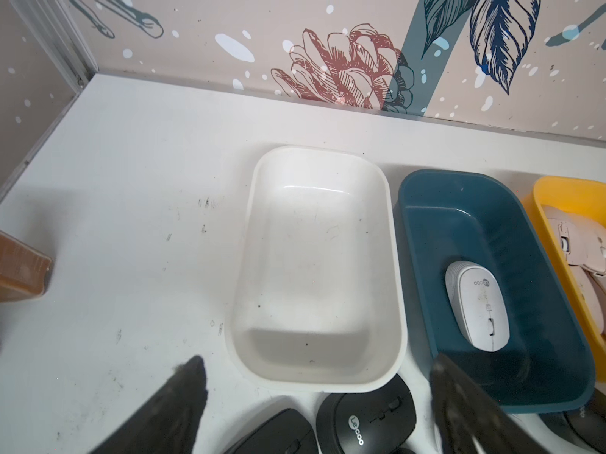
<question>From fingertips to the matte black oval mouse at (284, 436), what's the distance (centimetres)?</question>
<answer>approximately 17.8 cm</answer>
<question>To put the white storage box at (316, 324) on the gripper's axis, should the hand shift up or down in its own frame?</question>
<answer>down</answer>
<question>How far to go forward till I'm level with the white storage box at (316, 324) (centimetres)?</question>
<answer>approximately 14.4 cm</answer>
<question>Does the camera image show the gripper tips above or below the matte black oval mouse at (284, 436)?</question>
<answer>above</answer>
